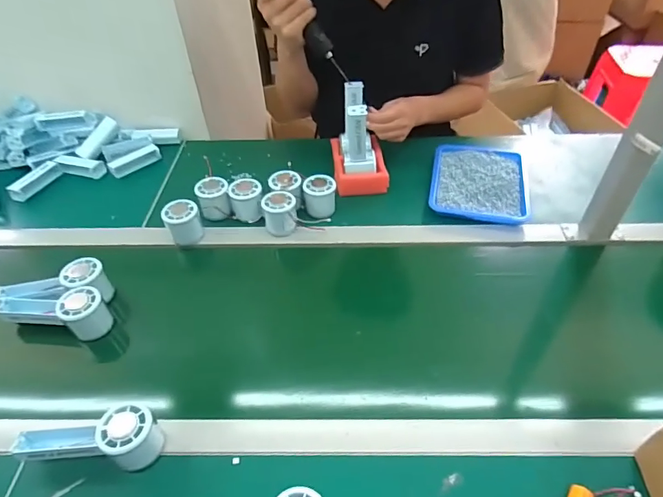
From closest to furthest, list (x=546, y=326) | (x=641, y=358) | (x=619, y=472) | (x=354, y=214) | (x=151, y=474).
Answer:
(x=619, y=472) < (x=151, y=474) < (x=354, y=214) < (x=546, y=326) < (x=641, y=358)

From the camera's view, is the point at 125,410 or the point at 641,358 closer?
the point at 125,410

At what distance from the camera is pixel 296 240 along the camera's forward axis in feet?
2.551

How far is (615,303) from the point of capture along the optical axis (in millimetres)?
1485

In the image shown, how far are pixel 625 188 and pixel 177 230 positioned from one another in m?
0.709

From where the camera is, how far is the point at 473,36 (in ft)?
2.970

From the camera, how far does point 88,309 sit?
61.2 centimetres

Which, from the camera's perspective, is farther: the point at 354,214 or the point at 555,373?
the point at 555,373

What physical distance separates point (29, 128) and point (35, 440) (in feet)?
2.299

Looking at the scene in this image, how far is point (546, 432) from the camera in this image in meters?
0.524

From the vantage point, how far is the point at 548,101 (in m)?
1.861

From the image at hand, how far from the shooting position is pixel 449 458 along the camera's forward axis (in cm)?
49.9

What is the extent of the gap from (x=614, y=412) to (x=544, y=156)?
117.5 centimetres

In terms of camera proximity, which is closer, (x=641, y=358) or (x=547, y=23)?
(x=641, y=358)

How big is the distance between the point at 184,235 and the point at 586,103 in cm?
168.1

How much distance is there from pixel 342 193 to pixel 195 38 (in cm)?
44.8

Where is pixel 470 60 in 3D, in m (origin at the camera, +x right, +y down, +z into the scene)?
(0.295, -0.399, 0.936)

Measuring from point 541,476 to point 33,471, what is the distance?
22.51 inches

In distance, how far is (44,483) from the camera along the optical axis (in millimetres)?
499

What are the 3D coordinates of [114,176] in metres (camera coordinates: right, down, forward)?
(-0.444, -0.149, 0.917)

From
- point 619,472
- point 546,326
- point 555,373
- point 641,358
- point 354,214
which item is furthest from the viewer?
point 555,373

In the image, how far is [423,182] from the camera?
827 mm

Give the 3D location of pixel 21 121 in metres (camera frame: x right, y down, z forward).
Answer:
(-0.645, -0.265, 0.937)
